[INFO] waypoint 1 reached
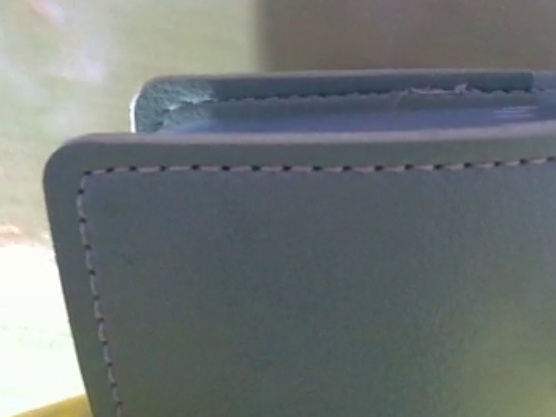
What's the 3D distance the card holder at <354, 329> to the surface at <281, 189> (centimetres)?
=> 1.8 centimetres.
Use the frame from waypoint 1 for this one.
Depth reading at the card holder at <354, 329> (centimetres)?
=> 6.7 centimetres.
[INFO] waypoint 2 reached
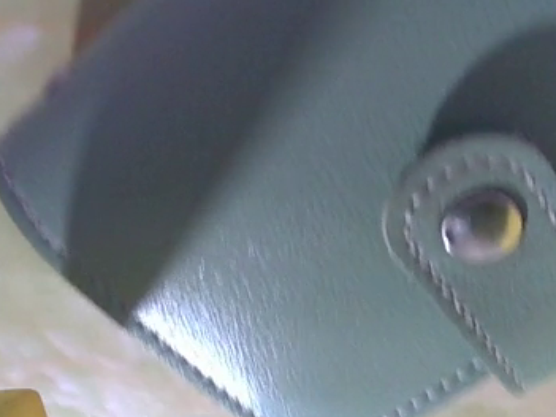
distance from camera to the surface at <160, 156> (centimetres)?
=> 8.8 centimetres.
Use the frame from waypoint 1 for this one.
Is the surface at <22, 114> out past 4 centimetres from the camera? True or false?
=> True.
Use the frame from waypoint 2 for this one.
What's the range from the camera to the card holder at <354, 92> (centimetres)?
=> 7.8 centimetres.
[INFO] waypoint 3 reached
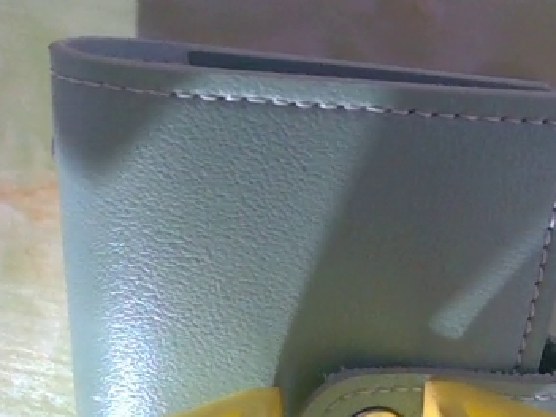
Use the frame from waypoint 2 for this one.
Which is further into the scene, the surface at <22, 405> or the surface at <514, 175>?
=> The surface at <22, 405>.
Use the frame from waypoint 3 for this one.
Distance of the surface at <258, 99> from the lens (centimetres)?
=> 7.5 centimetres.
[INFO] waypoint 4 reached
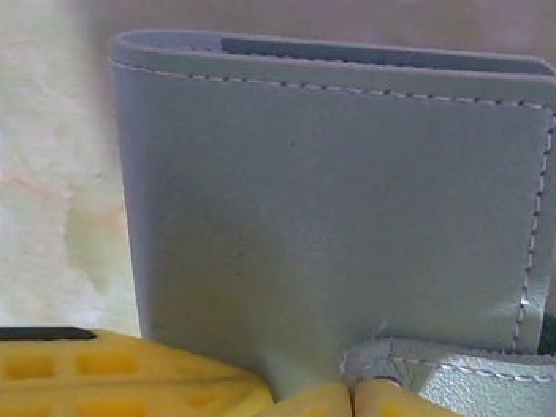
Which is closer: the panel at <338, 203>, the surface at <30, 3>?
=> The panel at <338, 203>.
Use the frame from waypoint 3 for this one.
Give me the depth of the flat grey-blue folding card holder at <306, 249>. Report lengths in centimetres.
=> 8.2 centimetres.
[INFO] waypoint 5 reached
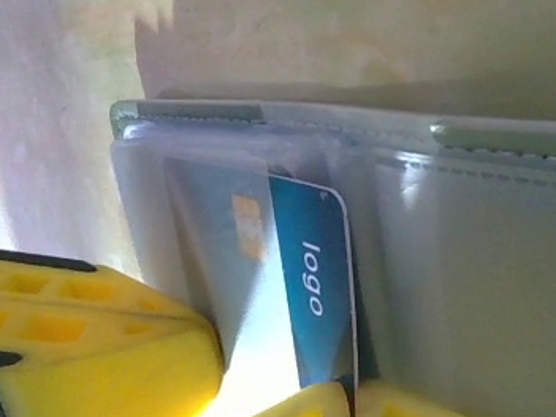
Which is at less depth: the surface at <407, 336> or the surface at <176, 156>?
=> The surface at <407, 336>.
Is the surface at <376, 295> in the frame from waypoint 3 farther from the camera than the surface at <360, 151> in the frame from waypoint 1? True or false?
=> True.
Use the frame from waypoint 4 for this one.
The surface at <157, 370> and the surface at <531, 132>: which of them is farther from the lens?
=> The surface at <157, 370>.
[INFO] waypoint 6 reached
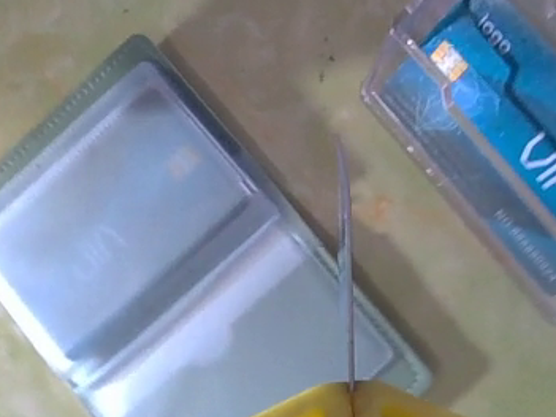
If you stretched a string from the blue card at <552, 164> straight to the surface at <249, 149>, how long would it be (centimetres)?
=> 10.4 centimetres.
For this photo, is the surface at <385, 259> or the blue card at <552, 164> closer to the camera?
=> The blue card at <552, 164>.
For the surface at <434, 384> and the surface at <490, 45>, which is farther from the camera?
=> The surface at <434, 384>.
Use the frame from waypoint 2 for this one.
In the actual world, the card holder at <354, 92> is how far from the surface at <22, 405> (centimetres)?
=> 6.5 centimetres.
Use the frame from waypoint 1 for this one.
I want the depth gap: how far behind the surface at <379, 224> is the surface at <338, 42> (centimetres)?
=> 2.7 centimetres.
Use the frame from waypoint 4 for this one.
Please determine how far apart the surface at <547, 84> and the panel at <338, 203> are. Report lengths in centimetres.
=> 3.5 centimetres.
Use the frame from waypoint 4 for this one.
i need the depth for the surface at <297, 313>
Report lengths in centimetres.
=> 10.5 centimetres.
